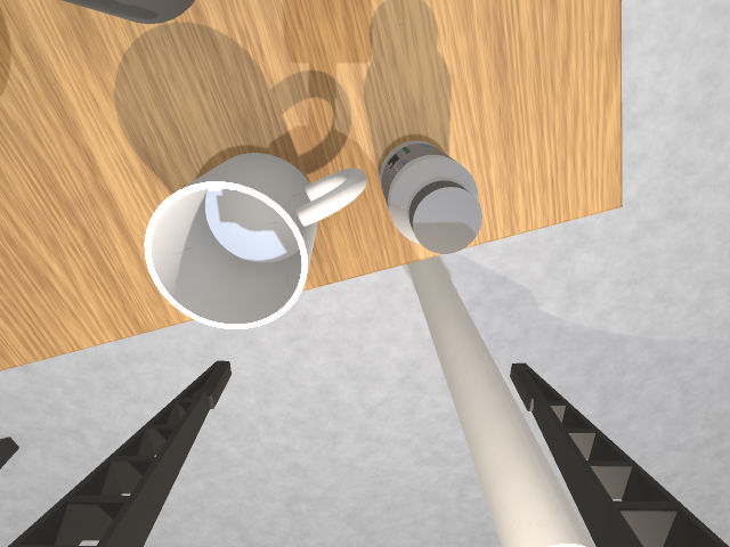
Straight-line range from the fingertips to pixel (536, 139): 7.8in.
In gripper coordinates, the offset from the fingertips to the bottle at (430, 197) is 1.0in right, 1.8in up and 2.3in forward.
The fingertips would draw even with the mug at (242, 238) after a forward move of 5.8in.
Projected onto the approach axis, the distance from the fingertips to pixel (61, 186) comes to 5.7in.
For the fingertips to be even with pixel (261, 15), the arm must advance 5.8in.
